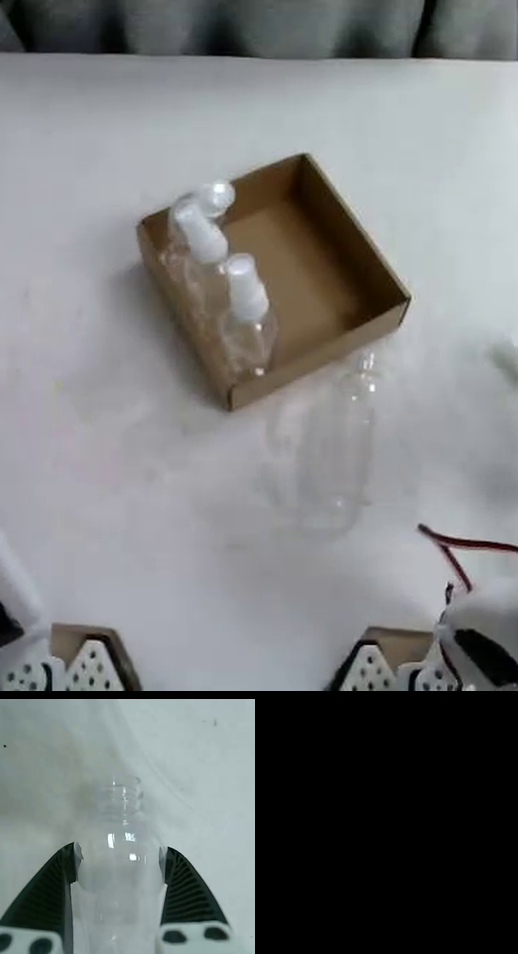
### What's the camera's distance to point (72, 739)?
0.131 m

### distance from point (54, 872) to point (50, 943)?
0.039 m

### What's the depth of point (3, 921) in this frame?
0.083 m

